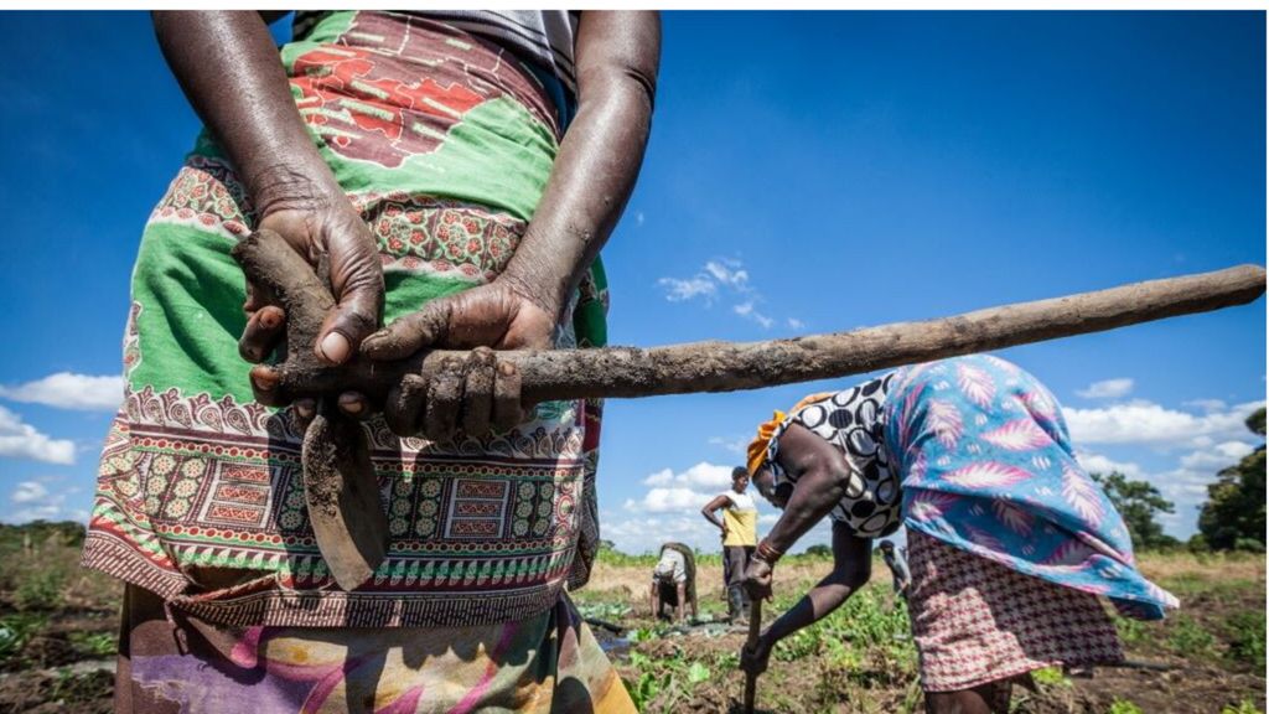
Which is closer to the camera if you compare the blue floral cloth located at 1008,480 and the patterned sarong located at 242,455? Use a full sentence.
Of the blue floral cloth located at 1008,480 and the patterned sarong located at 242,455, nearest the camera position is the patterned sarong.

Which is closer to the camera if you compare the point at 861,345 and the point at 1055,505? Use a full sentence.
Of the point at 861,345 and the point at 1055,505, nearest the camera position is the point at 861,345.

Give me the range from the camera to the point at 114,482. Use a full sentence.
From the viewpoint of this photo, the point at 114,482 is 67.1 cm away.

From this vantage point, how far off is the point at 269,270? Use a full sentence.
As far as I can tell, the point at 269,270 is 63.6 cm from the camera.

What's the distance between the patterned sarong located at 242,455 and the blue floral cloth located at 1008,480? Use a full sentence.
The distance from the patterned sarong located at 242,455 to the blue floral cloth located at 1008,480 is 109.9 cm.

